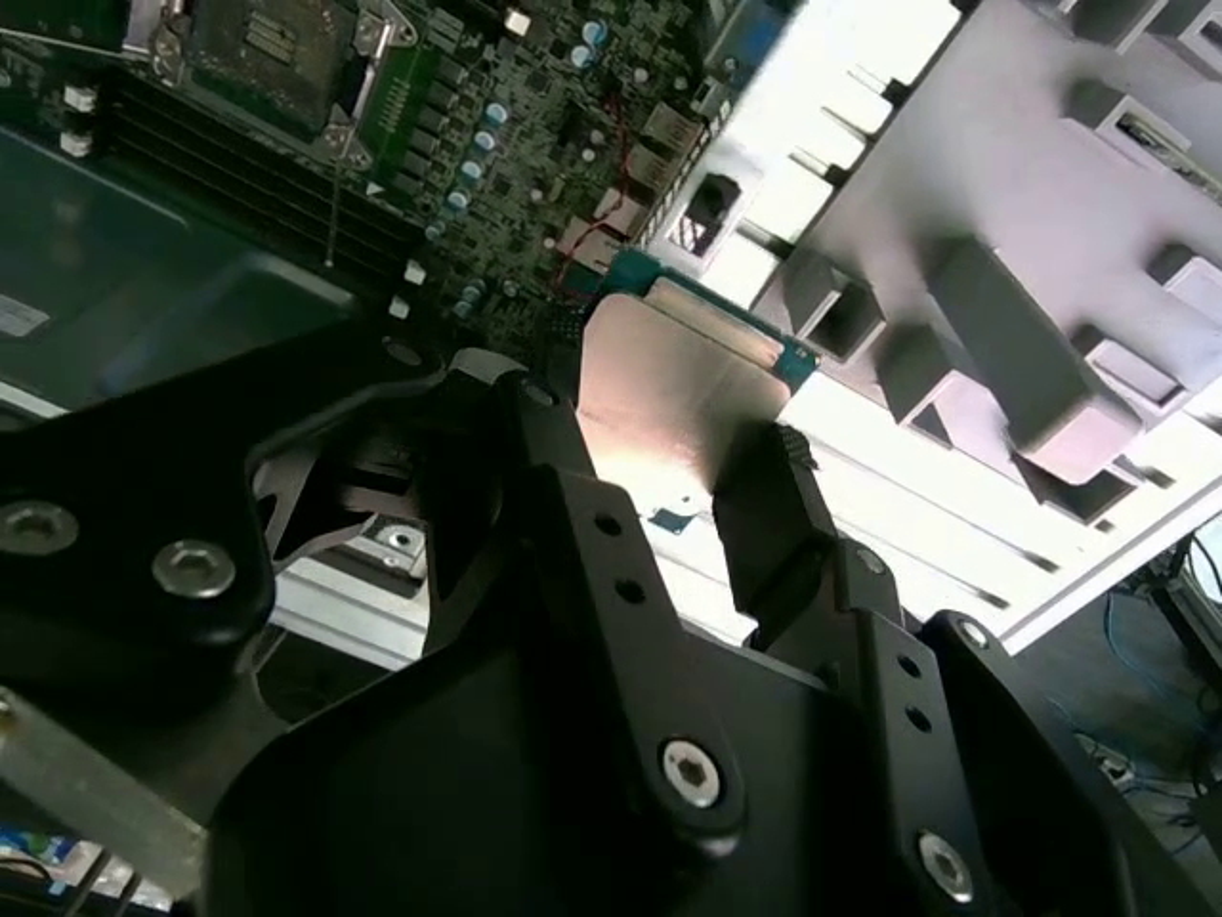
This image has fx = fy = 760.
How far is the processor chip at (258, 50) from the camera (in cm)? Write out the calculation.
Physical size ~ 5.9 cm
Edges: (193, 31), (339, 74)
Apparent size = sqrt((339 - 193)**2 + (74 - 31)**2) = 152 px
Depth = focal length * physical size / apparent size = 760 * 5.9 / 152 = 29.5 cm
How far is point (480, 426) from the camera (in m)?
0.11
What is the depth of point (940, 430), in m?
0.37
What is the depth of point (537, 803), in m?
0.06
